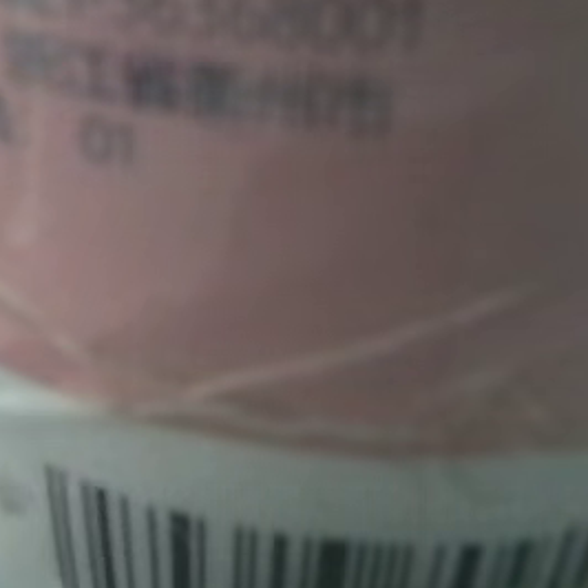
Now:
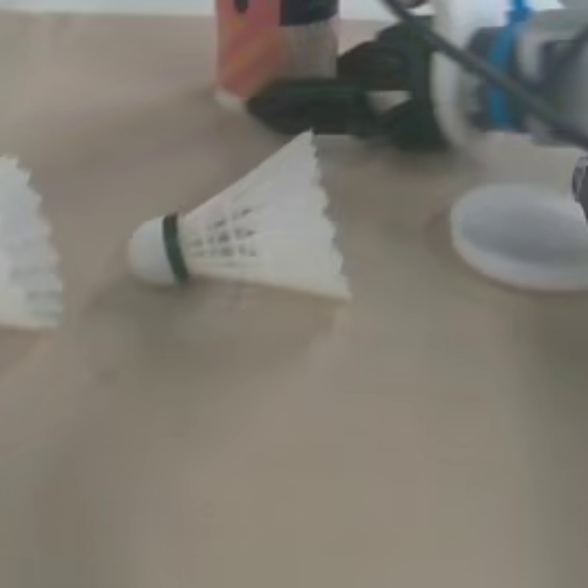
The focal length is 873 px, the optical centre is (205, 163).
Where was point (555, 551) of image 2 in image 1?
out of view
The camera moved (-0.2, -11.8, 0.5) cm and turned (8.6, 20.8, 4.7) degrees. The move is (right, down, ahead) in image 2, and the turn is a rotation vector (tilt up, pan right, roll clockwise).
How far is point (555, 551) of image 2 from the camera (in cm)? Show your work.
Same point in image 1: out of view, so can't triangulate
Depth by eye ≈ 21.5 cm
